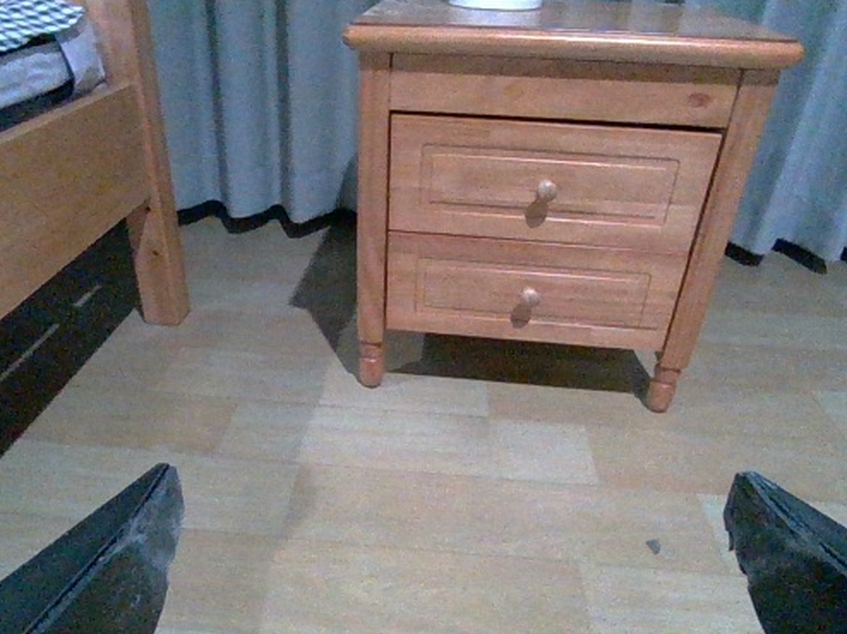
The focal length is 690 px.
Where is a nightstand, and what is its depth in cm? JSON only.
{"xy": [556, 153], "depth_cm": 76.6}
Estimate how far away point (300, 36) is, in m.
1.119
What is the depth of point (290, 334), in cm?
110.2
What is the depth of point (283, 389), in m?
0.976
